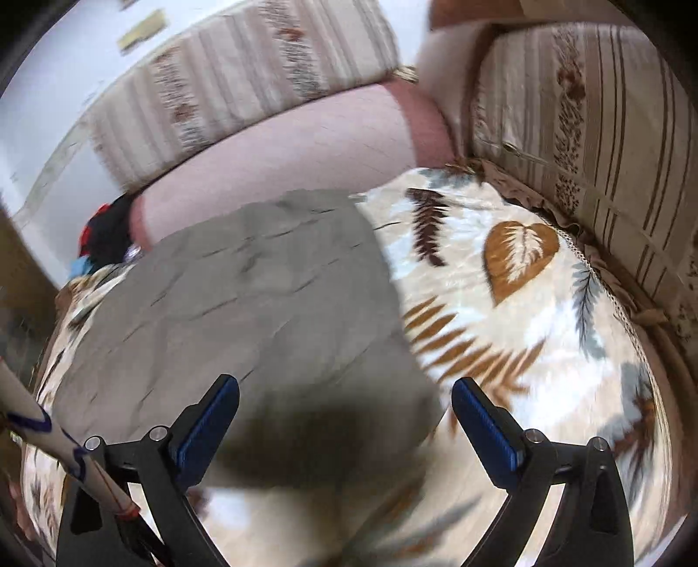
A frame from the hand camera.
What distance separates the blanket at <524, 332> from the camera? Reply in plain English. Approximately 22.0 centimeters.
What distance is the spot at pixel <418, 134> from the camera at? Reply in plain English. About 44.9 centimeters from the camera.
What's the camera depth reading for the spot at pixel <488, 185>? Reply in plain English. Somewhere near 38.6 centimeters.
For the spot at pixel <205, 264> and the spot at pixel <322, 444>, whose distance to the camera is larger? Reply in plain English. My answer is the spot at pixel <205, 264>.
More than 90 centimeters between the camera and the spot at pixel <383, 226>? Reply YES or NO. NO
